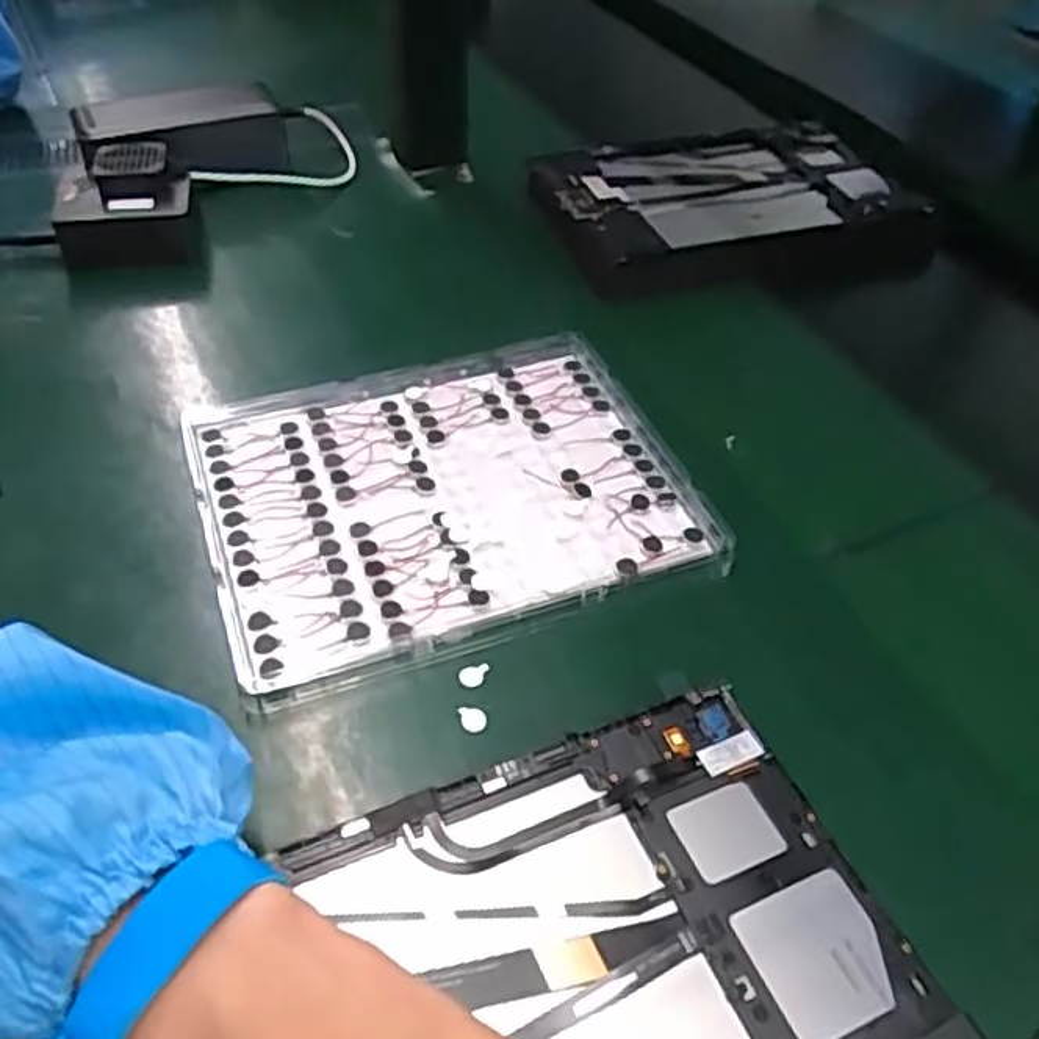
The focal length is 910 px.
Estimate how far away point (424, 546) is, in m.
0.412
